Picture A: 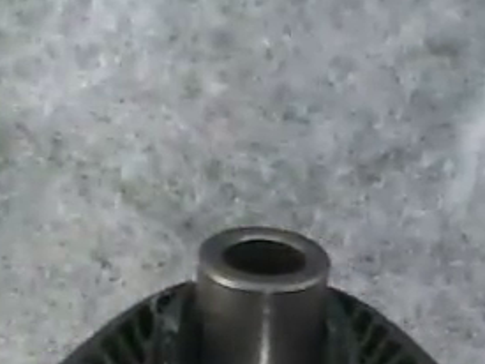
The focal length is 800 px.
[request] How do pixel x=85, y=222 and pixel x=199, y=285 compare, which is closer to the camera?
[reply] pixel x=199, y=285
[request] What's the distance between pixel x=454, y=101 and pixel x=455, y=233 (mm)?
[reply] 22
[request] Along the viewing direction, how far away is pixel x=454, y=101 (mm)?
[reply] 129
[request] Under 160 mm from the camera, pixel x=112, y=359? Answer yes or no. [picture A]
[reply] Yes
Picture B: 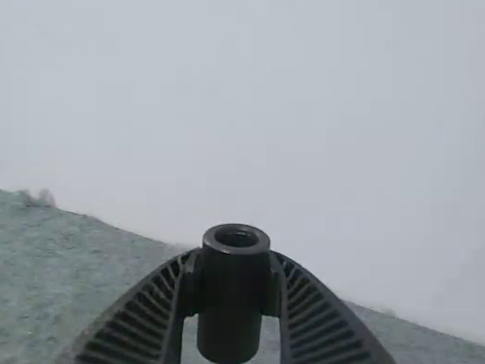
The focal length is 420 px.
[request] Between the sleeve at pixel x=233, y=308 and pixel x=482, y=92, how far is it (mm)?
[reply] 334
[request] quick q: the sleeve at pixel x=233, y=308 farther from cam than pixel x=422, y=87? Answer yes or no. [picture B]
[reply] No
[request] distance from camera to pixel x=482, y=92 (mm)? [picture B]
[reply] 356
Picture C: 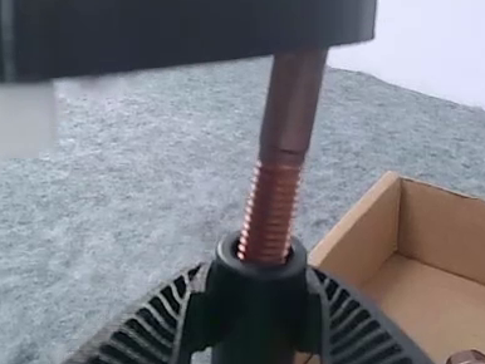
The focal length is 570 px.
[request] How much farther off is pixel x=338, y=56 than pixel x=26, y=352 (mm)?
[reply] 248
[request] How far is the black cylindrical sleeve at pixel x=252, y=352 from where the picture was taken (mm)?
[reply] 114
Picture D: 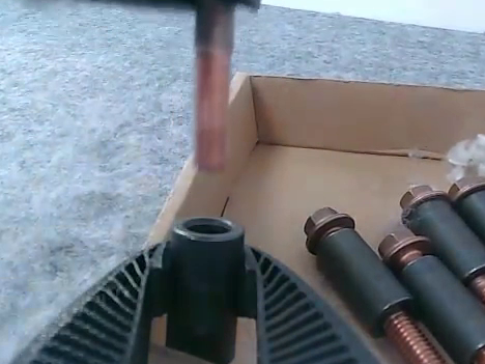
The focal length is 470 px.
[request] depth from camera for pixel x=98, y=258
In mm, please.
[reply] 189
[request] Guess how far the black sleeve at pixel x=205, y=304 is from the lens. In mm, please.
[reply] 117
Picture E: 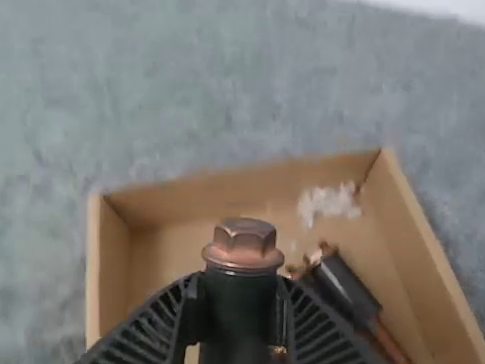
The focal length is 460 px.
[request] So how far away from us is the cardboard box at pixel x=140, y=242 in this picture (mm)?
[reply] 252
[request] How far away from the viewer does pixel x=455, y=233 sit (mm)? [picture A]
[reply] 132
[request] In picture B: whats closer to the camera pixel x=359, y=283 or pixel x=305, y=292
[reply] pixel x=305, y=292
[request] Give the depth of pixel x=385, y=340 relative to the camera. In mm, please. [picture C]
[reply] 98
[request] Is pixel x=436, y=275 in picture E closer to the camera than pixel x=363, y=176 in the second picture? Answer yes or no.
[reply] Yes
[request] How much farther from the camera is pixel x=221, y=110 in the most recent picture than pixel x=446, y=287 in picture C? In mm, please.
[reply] 55
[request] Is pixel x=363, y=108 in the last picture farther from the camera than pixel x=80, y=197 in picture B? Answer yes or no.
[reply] No
